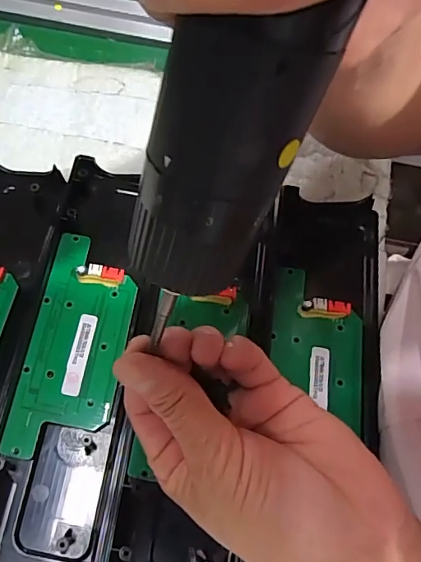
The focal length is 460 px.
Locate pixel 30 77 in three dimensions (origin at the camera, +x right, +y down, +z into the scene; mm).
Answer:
(-138, -152, 349)

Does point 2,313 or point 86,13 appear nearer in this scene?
point 2,313

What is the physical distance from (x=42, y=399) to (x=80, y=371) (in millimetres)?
26

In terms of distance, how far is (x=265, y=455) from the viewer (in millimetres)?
159

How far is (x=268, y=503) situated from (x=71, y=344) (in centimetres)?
15.1

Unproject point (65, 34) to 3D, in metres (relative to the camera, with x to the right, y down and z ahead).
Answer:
(-0.122, -0.200, 0.386)

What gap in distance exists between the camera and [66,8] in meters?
0.398

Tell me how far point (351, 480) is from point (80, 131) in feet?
0.933

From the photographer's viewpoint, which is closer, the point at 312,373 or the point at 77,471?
the point at 77,471

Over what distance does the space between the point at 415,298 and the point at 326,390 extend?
0.222 feet

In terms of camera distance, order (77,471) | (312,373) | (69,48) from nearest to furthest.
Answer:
1. (77,471)
2. (312,373)
3. (69,48)

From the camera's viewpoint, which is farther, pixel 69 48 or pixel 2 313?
pixel 69 48

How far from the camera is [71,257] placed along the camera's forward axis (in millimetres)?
279

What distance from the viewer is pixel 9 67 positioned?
1.152 ft

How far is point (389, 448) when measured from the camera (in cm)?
23.9

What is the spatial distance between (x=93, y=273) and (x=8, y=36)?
0.237 m

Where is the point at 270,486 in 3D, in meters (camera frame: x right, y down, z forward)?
(0.020, 0.069, 0.151)

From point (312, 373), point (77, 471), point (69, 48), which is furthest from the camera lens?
point (69, 48)

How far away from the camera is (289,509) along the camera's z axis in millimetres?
149

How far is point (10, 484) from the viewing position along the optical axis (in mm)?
220

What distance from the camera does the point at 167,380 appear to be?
0.515ft

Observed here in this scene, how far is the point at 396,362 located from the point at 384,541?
107 millimetres

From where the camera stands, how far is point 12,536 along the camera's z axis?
0.210 meters
